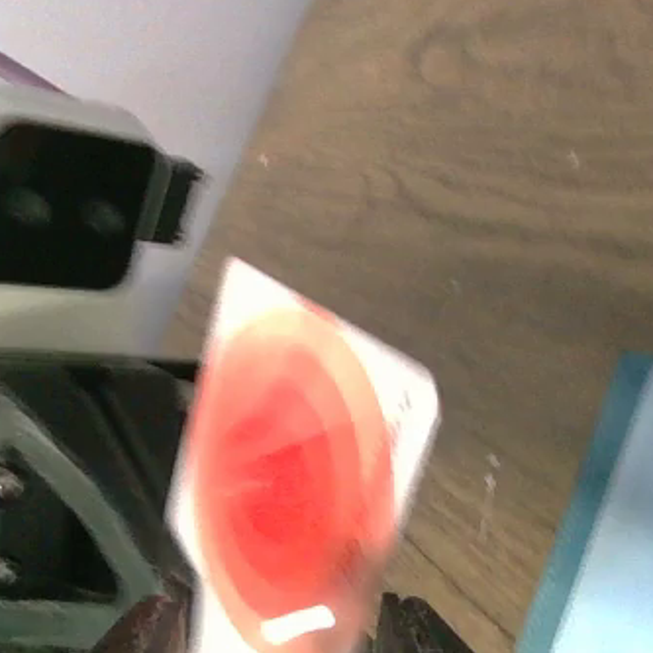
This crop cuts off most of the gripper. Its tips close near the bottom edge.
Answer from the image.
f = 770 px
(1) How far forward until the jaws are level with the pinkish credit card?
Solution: It's 0.017 m.
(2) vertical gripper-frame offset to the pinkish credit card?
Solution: Jog 0.022 m up.
